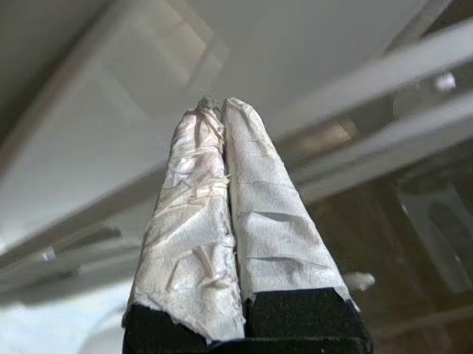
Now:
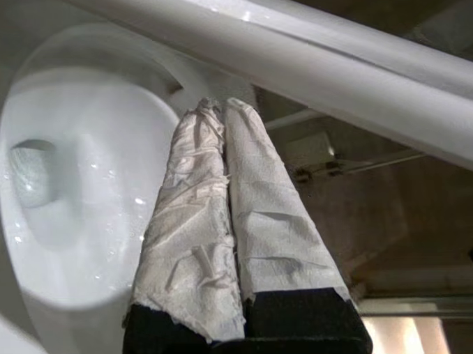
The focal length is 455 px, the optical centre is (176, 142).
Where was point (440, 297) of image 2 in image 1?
out of view
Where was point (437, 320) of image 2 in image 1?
out of view
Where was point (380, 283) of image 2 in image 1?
out of view
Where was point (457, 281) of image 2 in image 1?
out of view
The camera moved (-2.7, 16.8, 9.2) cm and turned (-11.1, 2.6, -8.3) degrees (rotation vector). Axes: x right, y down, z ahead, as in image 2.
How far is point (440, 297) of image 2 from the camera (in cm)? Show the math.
Same point in image 1: out of view, so can't triangulate
Depth ≈ 114.7 cm
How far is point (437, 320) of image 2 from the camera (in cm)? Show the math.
Same point in image 1: out of view, so can't triangulate
Depth ≈ 114.2 cm
